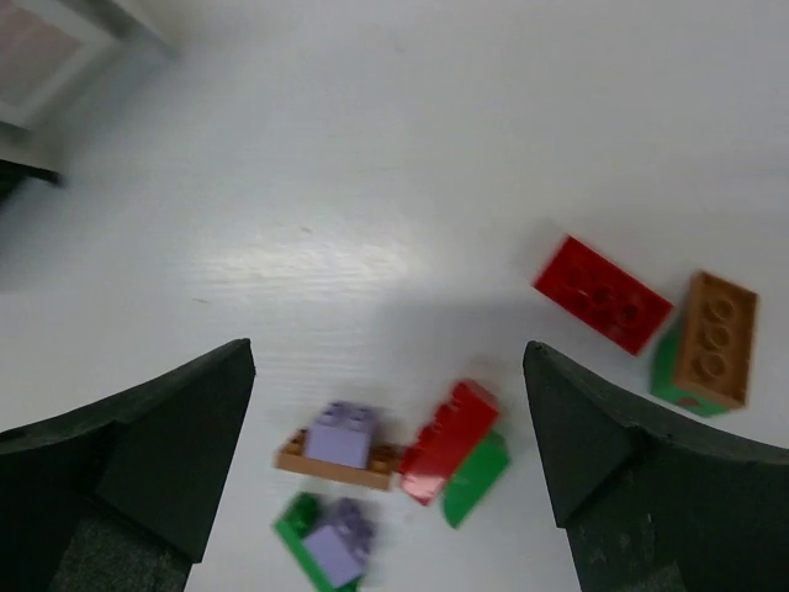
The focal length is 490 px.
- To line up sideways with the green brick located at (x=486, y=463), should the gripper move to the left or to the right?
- Right
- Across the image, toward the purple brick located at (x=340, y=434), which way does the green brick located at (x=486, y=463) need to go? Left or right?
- Left
